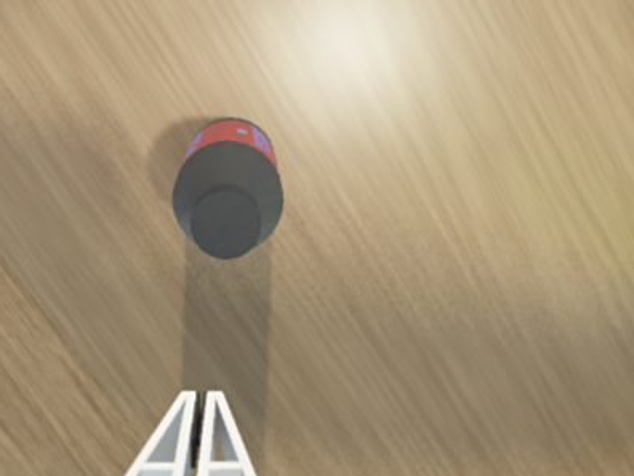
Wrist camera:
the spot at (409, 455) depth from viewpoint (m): 0.515
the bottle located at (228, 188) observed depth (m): 0.310
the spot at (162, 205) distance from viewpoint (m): 0.448
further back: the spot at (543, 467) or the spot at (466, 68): spot at (543, 467)
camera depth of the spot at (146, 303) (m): 0.465
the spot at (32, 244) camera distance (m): 0.447
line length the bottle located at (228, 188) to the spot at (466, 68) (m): 0.197
